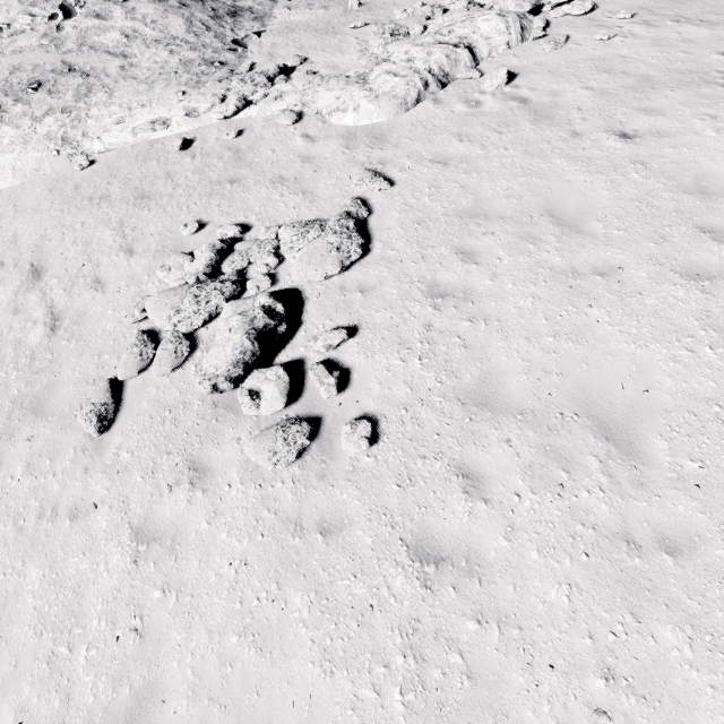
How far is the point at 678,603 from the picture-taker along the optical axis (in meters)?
4.00

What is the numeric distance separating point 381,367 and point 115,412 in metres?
4.99

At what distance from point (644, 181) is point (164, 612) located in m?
11.2

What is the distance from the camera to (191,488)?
5719 millimetres

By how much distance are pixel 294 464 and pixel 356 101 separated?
34.3 ft

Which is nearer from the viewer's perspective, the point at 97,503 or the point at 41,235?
the point at 97,503

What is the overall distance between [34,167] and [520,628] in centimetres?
1773

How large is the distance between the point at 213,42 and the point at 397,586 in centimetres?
2099

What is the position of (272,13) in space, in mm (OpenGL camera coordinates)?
(-4650, 18046, -18719)

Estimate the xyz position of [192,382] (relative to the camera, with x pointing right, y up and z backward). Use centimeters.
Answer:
(-314, -39, -671)

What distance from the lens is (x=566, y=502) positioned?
15.4 ft

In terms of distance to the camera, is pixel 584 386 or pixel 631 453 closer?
pixel 631 453

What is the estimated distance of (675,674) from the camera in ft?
12.3

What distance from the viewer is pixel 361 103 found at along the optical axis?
34.1ft

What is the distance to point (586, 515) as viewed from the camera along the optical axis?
4.57 m

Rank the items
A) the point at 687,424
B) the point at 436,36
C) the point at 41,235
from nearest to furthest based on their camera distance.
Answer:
1. the point at 687,424
2. the point at 41,235
3. the point at 436,36

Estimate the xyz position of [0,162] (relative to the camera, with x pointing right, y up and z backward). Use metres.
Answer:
(-11.77, 6.50, -11.79)

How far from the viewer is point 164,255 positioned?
8.79 meters

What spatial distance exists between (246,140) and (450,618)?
42.1ft

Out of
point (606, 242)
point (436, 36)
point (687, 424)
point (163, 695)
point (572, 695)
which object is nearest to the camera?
point (572, 695)

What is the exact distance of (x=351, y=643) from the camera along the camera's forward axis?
4.38 m

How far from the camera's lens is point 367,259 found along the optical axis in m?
7.51

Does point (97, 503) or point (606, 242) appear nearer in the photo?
point (97, 503)
